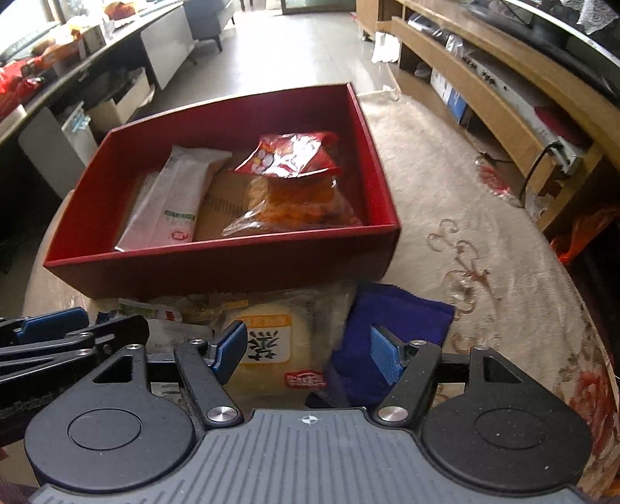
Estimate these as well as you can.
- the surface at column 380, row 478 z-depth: 3.8 centimetres.
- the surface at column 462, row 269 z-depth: 21.6 centimetres.
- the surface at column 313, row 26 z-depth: 148.3 centimetres.
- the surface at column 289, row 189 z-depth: 21.4 centimetres.
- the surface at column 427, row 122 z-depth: 31.3 centimetres.
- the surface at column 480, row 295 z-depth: 20.3 centimetres.
